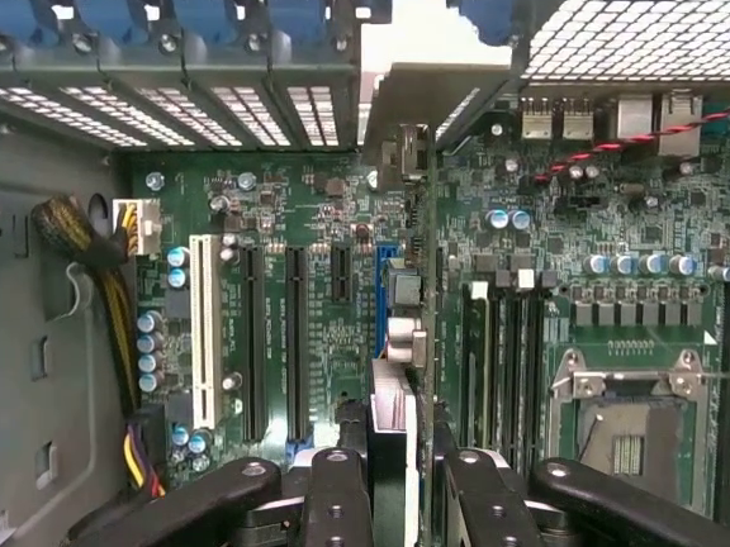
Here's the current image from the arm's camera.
Check if the gpu at <406, 280> is closer to camera than the motherboard at <300, 190>.
yes
Could you estimate how far the point at <12, 314> is from the camera in cm? Round it. Leave out the unit.
16
What's the spatial distance between the gpu at <406, 280> and the motherboard at <300, 190> in cm? Round it. Leave out the unit.
11
How far does the point at <143, 226> lie from the point of view of this shot in cm? Round it. Leave out the unit.
21
The point at <461, 282> — depth in cm? Round it. Leave out the unit.
23
which one is more distant the point at <37, 155> or the point at <717, 448>
point at <717, 448>
